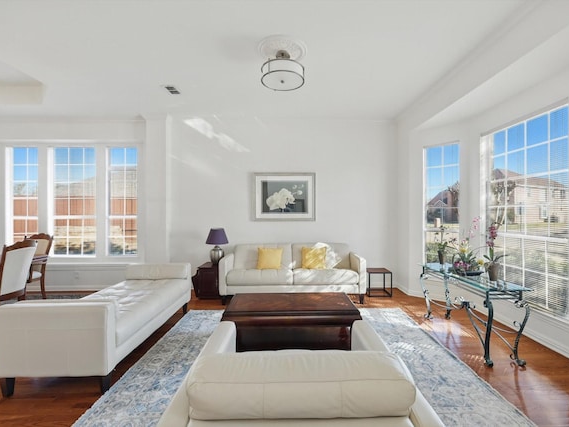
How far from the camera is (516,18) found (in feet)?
7.85

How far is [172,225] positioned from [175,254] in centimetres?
49

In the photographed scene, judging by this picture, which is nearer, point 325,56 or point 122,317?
point 122,317

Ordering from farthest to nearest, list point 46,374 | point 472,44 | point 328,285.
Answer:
point 328,285
point 472,44
point 46,374

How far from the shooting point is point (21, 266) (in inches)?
142

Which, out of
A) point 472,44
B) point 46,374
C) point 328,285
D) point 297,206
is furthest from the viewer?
point 297,206

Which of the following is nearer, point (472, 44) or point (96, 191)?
point (472, 44)

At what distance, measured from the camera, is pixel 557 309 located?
2838mm

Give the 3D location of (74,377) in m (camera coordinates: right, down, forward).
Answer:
(-1.66, 1.30, 2.48)

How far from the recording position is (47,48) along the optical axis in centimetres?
298

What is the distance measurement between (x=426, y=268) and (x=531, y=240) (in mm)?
1094

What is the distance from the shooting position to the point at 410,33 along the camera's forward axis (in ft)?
8.65

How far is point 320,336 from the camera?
2389 millimetres

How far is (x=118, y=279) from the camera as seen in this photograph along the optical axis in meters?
5.24

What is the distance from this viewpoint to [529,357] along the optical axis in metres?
2.65

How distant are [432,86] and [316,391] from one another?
399cm

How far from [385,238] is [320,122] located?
227 cm

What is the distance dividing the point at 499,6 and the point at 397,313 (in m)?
3.27

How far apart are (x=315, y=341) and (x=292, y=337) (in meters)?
0.18

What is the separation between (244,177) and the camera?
5196 mm

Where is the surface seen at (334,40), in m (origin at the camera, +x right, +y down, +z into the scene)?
(0.46, -1.57, 2.77)

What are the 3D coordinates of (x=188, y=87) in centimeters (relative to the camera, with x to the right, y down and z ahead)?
(-121, -160, 391)

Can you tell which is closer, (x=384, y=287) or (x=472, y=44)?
(x=472, y=44)
